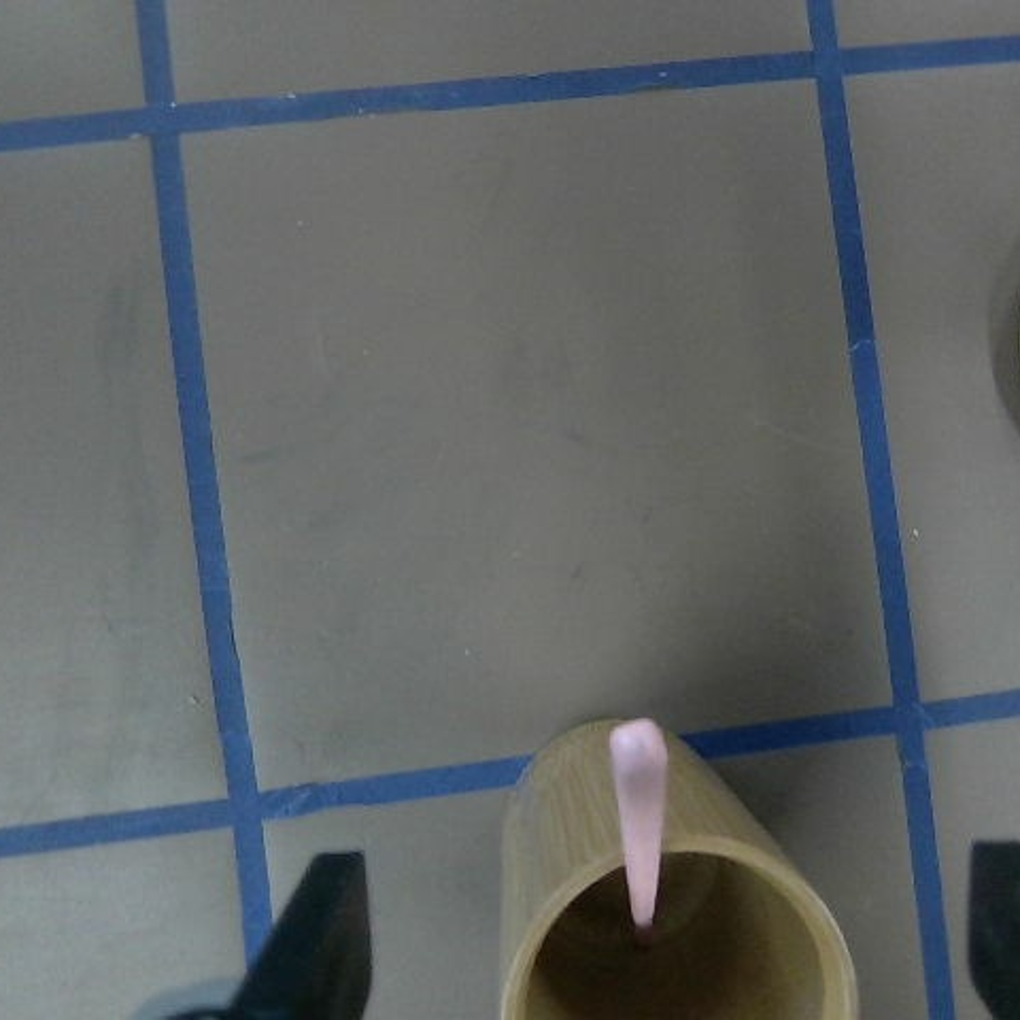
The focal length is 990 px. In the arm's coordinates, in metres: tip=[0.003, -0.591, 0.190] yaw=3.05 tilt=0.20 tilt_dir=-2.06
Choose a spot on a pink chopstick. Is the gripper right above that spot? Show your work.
Pink chopstick: at (638, 817)
Spot straight below the gripper: (646, 835)
Offset right in the picture ~ -0.004 m
Offset up in the picture ~ 0.006 m
Picture right, in the arm's axes = (cos(yaw), sin(yaw)) = (cos(3.05), sin(3.05)) = (-0.996, 0.091)
Picture up, in the arm's axes = (-sin(yaw), cos(yaw)) = (-0.091, -0.996)
Move = offset right * picture right + offset up * picture up = -0.004 * (-0.996, 0.091) + 0.006 * (-0.091, -0.996) = (0.003, -0.006) m
Target = tip + move = (0.003, -0.591) + (0.003, -0.006) = (0.006, -0.597) m
Distance to move = sqrt(0.003**2 + (-0.006)**2) = 0.007 m
Lined up (within 0.02 m)? 0.007 < 0.02, so yes
